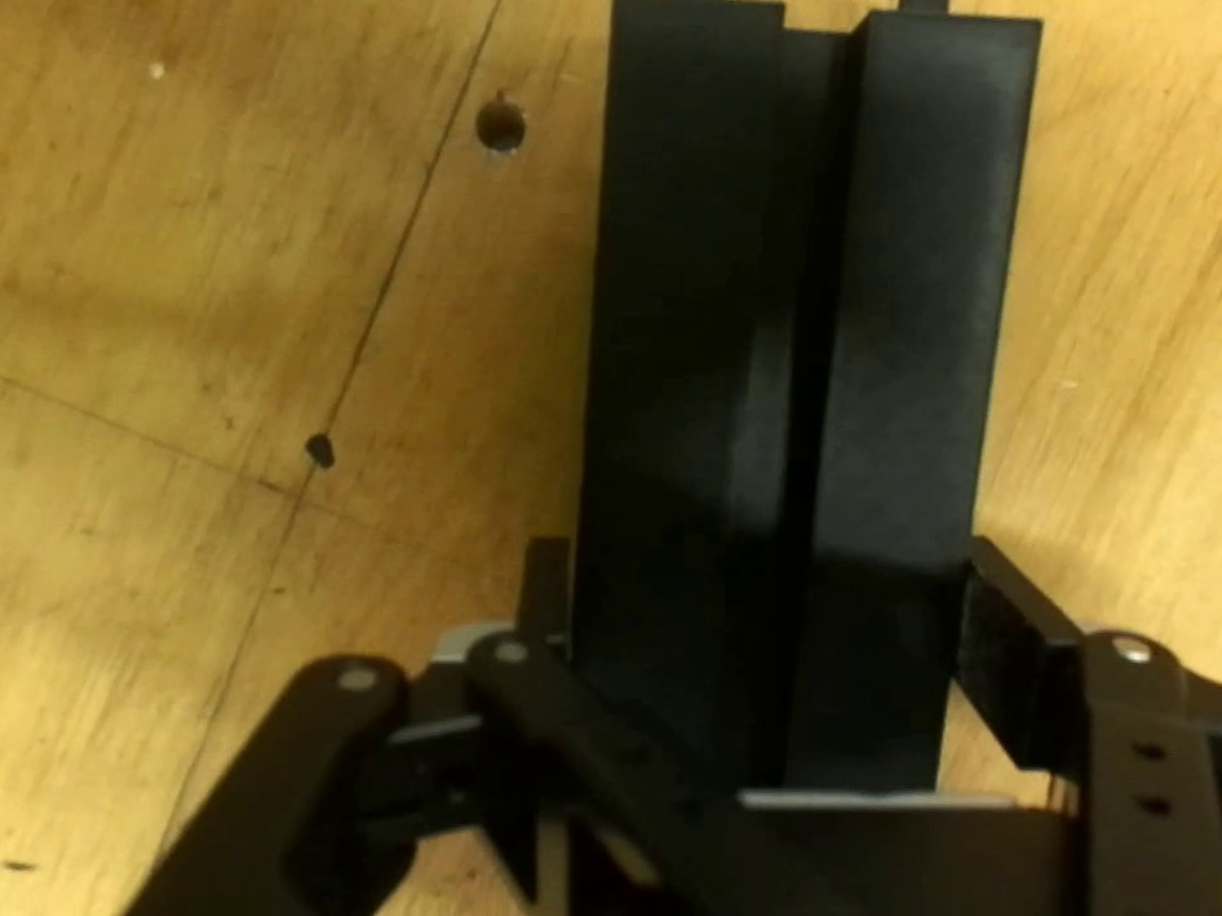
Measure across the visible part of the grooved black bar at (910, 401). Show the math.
True span: about 2.5 cm
Edge pixels: (828, 394), (986, 409)
Apparent span = sqrt((986 - 828)^2 + (409 - 394)^2) = 159 px
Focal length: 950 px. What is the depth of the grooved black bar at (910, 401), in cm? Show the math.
Distance from the camera = focal length * true span / apparent span = 950 * 2.5 / 159 = 14.9 cm
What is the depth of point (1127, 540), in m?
0.183
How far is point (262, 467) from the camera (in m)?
0.182
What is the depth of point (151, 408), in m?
0.181
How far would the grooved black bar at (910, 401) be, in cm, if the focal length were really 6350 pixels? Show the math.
Distance from the camera = focal length * true span / apparent span = 6350 * 2.5 / 159 = 99.8 cm
